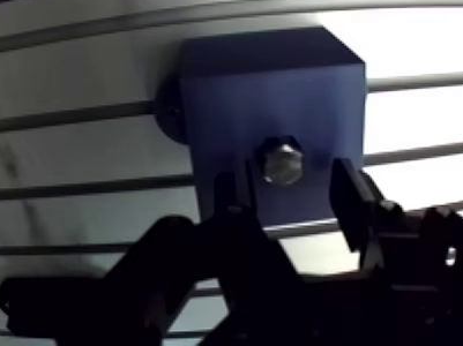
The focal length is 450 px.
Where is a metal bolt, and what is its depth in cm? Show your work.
Location: (283, 157)
Edge pixels: (282, 141), (282, 185)
Apparent size = 185 − 141 = 44 px
Real size ≈ 1.8 cm
Depth = focal length × real size ÷ apparent size = 450 × 1.8 ÷ 44 = 18.4 cm
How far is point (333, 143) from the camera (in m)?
0.180
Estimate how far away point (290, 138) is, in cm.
17.8
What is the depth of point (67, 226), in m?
0.286
